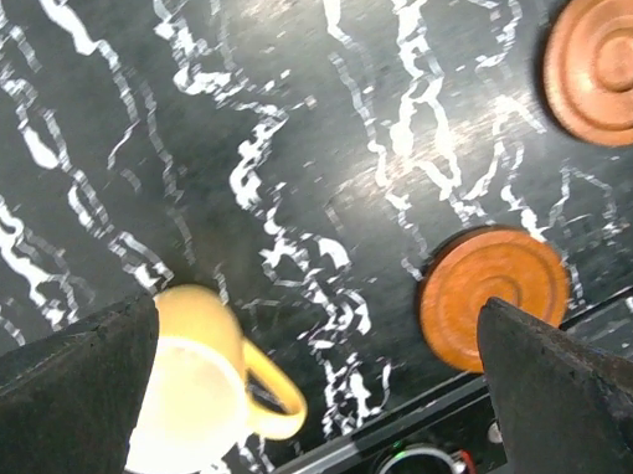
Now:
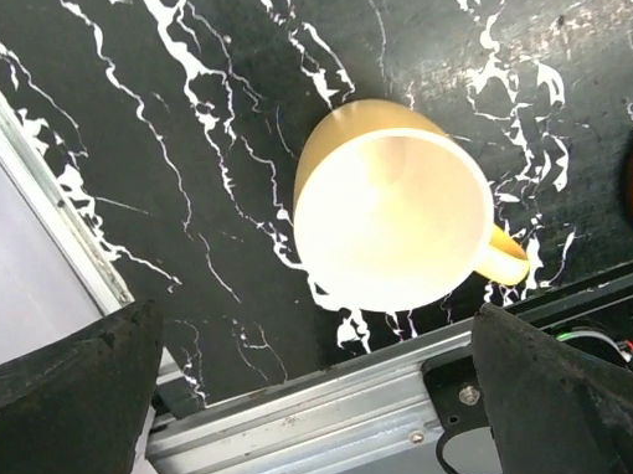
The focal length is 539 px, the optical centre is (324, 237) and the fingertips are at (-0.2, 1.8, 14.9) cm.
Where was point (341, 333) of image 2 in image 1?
out of view
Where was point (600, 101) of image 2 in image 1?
[379, 259]
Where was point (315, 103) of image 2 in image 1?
[141, 291]
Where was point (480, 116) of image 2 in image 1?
[280, 285]
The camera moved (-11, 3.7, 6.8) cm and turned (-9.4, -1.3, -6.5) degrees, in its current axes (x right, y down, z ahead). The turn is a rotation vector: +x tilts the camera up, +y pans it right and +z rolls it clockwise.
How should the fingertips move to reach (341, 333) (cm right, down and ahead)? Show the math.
In image 1: out of view, so can't triangulate
Depth ~ 36.6 cm
Right of the camera = (x - centre x) * depth / focal length = (341 - 324) * 36.6 / 539 = 1.2 cm
Down from the camera = (y - centre y) * depth / focal length = (333 - 237) * 36.6 / 539 = 6.5 cm
Offset = (right, down, depth) - fingertips = (1.2, 6.5, 36.6) - (-0.2, 1.8, 14.9) = (1.4, 4.7, 21.7) cm
If I closed now, would that point be between the fingertips? no
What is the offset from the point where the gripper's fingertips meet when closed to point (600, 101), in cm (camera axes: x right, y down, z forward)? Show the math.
In image 1: (379, 259)
Lens distortion: small
With the camera's turn undone = (379, 259) rotated by (9.4, 1.3, 6.5) degrees = (394, 177)
Disparity in x = 394 - 600 = -206 px
Pixels from centre = 394 - 324 = 70 px
Depth = (focal length * move right - pixels from centre * move ahead) / disparity = (539 * (-11) - 70 * 6.8) / (-206) = (-5929 - 476) / (-206) = -6405 / (-206) = 31.1 cm
Right of the camera ~ 16.1 cm
Down from the camera ~ -7.9 cm
Offset = (right, down, depth) - fingertips = (16.1, -7.9, 31.1) - (-0.2, 1.8, 14.9) = (16.3, -9.7, 16.2) cm
If I closed now, would that point be between the fingertips? no
